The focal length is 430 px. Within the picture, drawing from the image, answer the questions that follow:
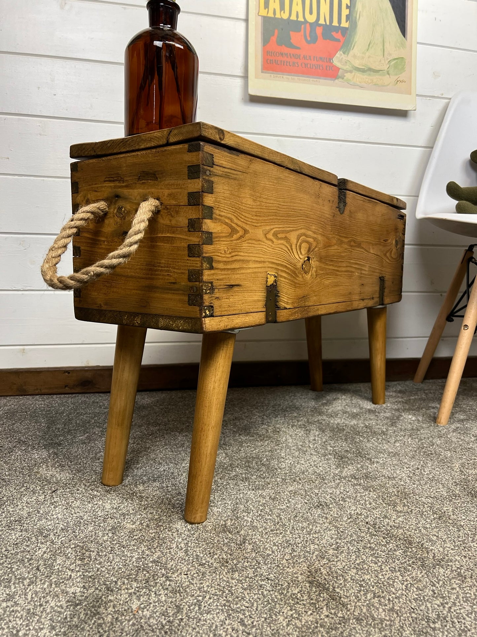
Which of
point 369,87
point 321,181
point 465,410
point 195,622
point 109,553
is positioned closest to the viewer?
point 195,622

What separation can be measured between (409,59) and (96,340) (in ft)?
4.49

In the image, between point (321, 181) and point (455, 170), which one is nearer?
point (321, 181)

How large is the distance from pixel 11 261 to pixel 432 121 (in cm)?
146

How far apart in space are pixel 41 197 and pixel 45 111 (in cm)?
24

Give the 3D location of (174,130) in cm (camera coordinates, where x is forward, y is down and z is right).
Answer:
(58, -25, -9)

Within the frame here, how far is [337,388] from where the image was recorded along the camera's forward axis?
1436mm

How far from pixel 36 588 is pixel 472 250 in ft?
4.53

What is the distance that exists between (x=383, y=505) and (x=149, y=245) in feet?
1.81

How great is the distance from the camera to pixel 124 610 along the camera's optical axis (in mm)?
473

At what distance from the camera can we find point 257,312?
2.24 ft

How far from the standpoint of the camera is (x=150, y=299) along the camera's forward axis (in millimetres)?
635

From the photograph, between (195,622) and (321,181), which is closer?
(195,622)

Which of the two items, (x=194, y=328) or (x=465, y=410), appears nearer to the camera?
(x=194, y=328)

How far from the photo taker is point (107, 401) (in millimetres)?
1228

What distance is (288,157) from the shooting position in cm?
74

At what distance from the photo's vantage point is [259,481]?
0.77m

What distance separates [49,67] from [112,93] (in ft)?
0.58

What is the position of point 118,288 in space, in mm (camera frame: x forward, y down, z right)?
(672, -46, -187)

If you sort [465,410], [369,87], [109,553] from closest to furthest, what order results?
[109,553] → [465,410] → [369,87]

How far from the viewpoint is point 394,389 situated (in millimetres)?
1422

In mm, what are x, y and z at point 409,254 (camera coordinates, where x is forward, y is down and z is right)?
(1534, -229, 609)

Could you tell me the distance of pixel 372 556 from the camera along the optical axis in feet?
1.87
